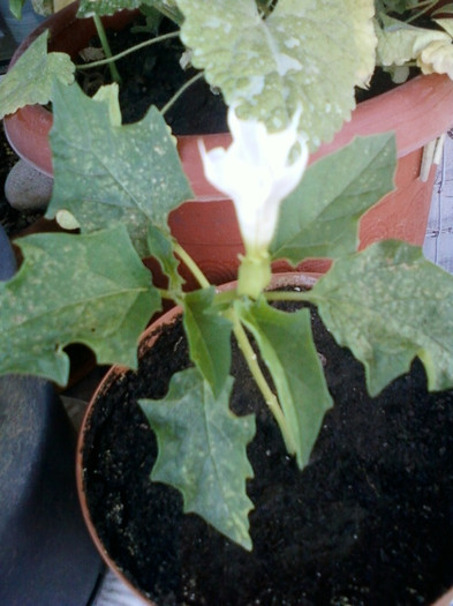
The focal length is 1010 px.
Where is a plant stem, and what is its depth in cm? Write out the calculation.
Position in the image: (262, 381)
Edge pixels: (229, 311), (294, 453)
Apparent span = √((294 − 229)² + (453 − 311)²) = 156 px
Real span ≈ 7.8 cm
Depth = focal length × real span / apparent span = 1010 × 7.8 / 156 = 50.5 cm
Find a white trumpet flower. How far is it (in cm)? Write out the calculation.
Position in the image: (257, 179)
Edge pixels: (255, 292), (257, 121)
Apparent span = √((257 − 255)² + (292 − 121)²) = 171 px
Real span ≈ 6.9 cm
Depth = focal length × real span / apparent span = 1010 × 6.9 / 171 = 40.8 cm
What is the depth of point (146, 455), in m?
0.591
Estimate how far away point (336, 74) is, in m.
0.526
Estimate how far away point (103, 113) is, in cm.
48.2
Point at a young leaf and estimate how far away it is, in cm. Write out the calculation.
Position in the image: (204, 451)
Edge pixels: (174, 375), (246, 548)
Apparent span = √((246 − 174)² + (548 − 375)²) = 187 px
Real span ≈ 8.9 cm
Depth = focal length × real span / apparent span = 1010 × 8.9 / 187 = 48.1 cm
